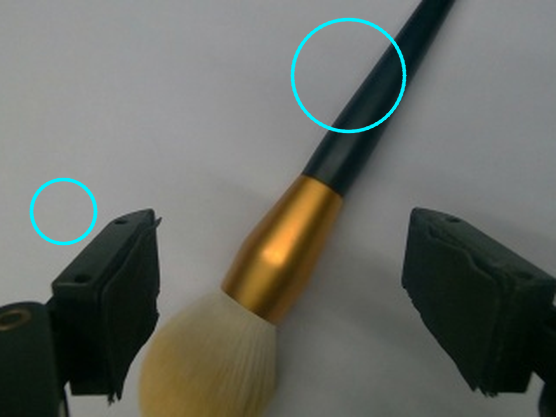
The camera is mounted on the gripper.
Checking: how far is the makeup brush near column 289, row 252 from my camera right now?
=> about 12.7 centimetres
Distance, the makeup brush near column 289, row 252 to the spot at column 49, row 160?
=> about 12.7 centimetres
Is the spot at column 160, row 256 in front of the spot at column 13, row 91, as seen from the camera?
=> yes
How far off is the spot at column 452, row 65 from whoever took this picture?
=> about 14.3 centimetres
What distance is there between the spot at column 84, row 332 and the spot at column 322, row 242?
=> about 8.5 centimetres
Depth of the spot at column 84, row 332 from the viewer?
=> about 6.4 centimetres
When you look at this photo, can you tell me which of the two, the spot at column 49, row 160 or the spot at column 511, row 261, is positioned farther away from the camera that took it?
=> the spot at column 49, row 160
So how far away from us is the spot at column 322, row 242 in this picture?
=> about 13.3 centimetres
